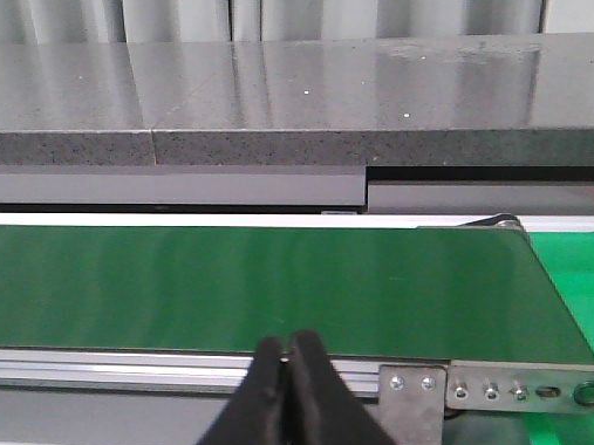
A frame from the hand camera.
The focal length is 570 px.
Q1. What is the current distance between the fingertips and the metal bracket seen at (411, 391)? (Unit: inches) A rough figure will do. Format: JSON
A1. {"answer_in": 8}

